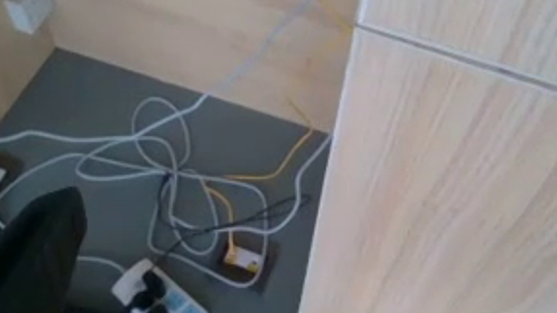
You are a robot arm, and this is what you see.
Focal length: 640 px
Which sits further from the lens, the point at [158, 51] or the point at [447, 53]?
(A) the point at [447, 53]
(B) the point at [158, 51]
(B)
How do the point at [439, 20] and the point at [47, 43] compare, which is closer to the camera?
(A) the point at [47, 43]
(B) the point at [439, 20]
(B)
For the point at [299, 117] and the point at [181, 308], which is farther from the camera?
(A) the point at [181, 308]
(B) the point at [299, 117]
(B)
depth of the point at [181, 39]
(A) 1.101 meters
(B) 0.262 meters
(C) 0.682 meters
(D) 0.423 meters
(A)
